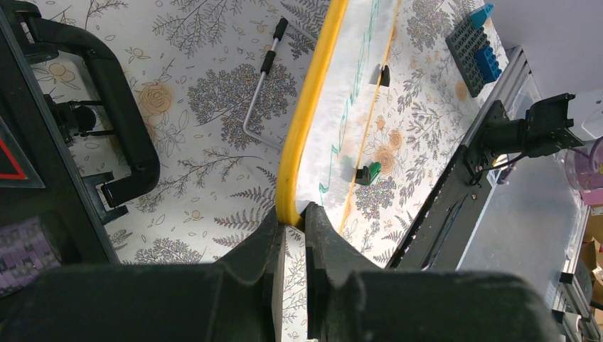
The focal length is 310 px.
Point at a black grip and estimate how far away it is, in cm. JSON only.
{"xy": [271, 55], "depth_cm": 34.8}
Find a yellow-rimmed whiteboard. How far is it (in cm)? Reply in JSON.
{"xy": [333, 110], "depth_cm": 16.4}
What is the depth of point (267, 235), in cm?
10.1
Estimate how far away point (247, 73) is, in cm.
33.7
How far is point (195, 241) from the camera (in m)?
0.296
